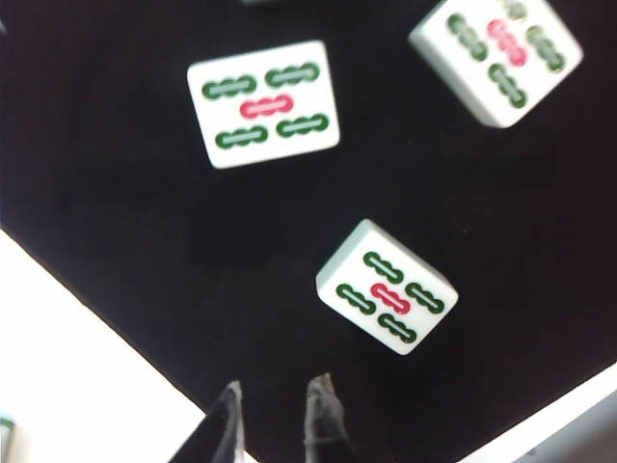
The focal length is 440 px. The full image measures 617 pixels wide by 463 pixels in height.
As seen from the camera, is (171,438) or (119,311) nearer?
(119,311)

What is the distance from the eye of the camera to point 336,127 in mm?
145

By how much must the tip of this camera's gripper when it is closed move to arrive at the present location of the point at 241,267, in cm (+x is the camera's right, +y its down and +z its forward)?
(-2.2, -2.3, 8.6)

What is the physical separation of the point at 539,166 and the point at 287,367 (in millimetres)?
135

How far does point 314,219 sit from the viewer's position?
0.176 metres

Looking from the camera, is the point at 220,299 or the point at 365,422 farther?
the point at 365,422

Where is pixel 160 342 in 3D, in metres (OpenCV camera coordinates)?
(-0.067, 0.048, 0.189)

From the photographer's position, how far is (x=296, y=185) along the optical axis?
17.1cm

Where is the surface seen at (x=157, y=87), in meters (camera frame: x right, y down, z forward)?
(-0.058, -0.053, 0.159)

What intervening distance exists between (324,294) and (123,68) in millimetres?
109

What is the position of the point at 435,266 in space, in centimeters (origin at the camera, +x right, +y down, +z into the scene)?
(5.0, 1.4, 18.4)

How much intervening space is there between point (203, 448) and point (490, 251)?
0.143 meters

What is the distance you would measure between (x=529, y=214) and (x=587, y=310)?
5.5cm

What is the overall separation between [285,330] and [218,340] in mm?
30

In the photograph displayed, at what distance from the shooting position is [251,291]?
184 mm

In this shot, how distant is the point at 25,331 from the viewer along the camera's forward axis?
18.8 cm

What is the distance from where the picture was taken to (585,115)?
168 mm

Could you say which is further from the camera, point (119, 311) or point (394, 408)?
point (394, 408)

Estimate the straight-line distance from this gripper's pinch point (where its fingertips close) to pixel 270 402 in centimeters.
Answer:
11.4

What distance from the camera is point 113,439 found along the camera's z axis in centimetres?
20.6

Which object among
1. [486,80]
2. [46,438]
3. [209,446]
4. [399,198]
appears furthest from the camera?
[46,438]

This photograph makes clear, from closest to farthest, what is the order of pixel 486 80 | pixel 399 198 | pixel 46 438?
1. pixel 486 80
2. pixel 399 198
3. pixel 46 438

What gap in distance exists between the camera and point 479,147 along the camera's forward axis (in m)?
0.170

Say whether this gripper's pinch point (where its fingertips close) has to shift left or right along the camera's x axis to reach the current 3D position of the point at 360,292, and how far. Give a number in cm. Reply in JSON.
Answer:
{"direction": "right", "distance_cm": 2.5}

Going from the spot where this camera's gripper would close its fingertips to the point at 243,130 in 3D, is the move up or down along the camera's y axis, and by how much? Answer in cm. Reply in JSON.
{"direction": "up", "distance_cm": 7.2}

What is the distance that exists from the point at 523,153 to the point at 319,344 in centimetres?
11.5

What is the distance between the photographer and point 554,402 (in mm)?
213
